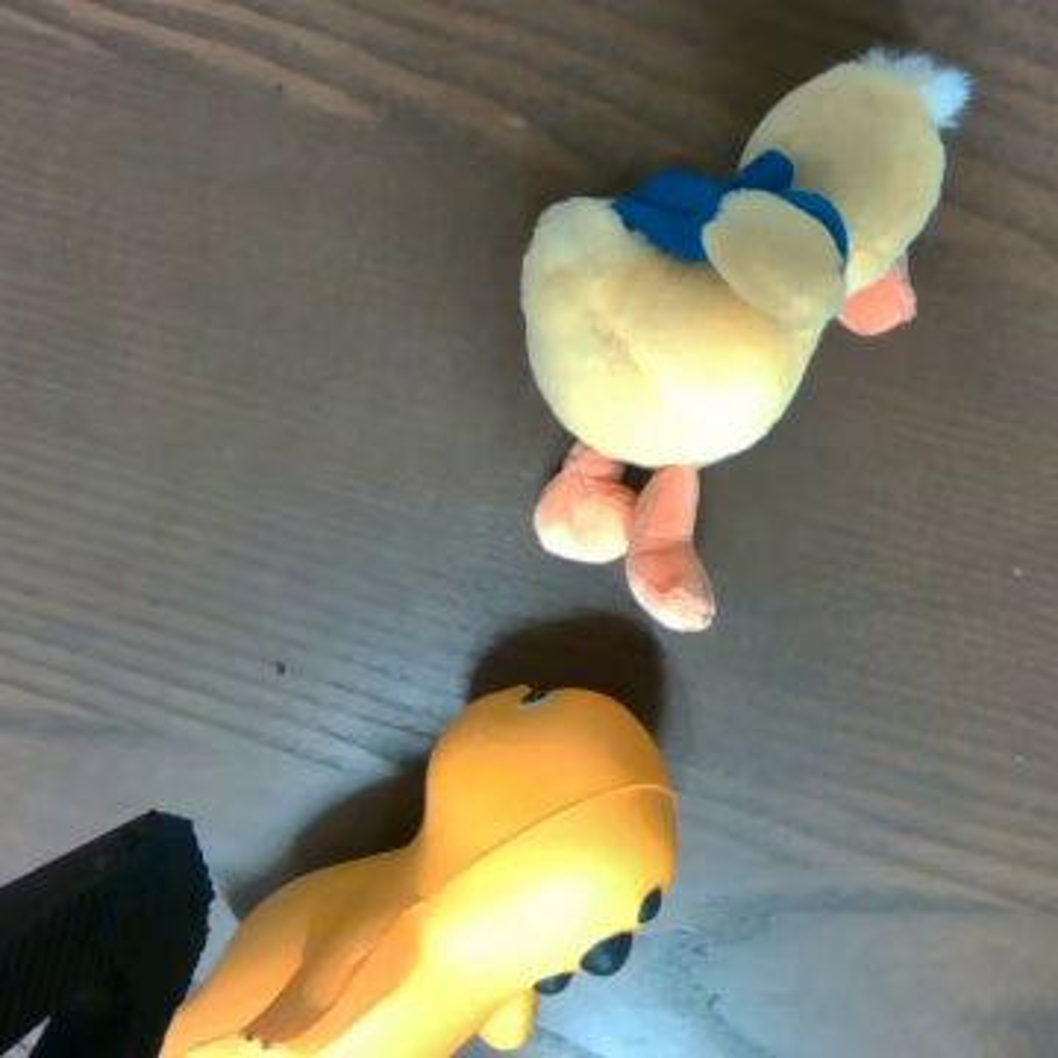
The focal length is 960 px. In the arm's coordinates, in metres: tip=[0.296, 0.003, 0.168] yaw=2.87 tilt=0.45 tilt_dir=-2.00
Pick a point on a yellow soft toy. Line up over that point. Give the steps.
Yellow soft toy: at (697, 274)
Going straight down, the gripper lands at: (589, 641)
Gap right in the image ~ 0.020 m
Gap up in the image ~ 0.088 m
Image right, in the arm's axes = (cos(yaw), sin(yaw)) = (cos(2.87), sin(2.87)) = (-0.963, 0.268)
Image up, in the arm's axes = (-sin(yaw), cos(yaw)) = (-0.268, -0.963)
Move = gap right * image right + gap up * image up = 0.020 * (-0.963, 0.268) + 0.088 * (-0.268, -0.963) = (-0.043, -0.079) m
Target = tip + move = (0.296, 0.003) + (-0.043, -0.079) = (0.253, -0.076) m
Length of the move = sqrt((-0.043)**2 + (-0.079)**2) = 0.090 m
Lined up before moving (within 0.02 m)? 0.090 >= 0.02, so no
